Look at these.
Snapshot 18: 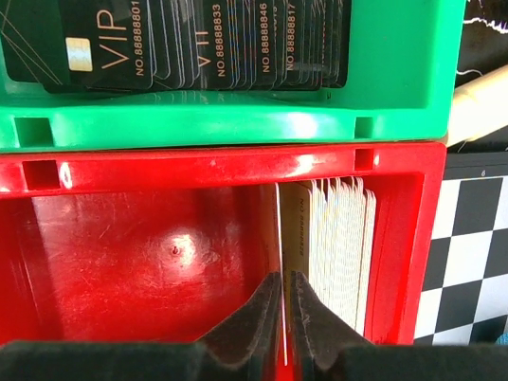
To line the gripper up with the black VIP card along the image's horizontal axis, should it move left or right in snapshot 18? Left.
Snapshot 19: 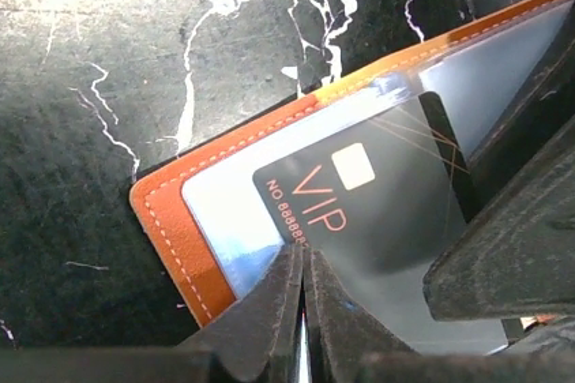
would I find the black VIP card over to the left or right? Right.
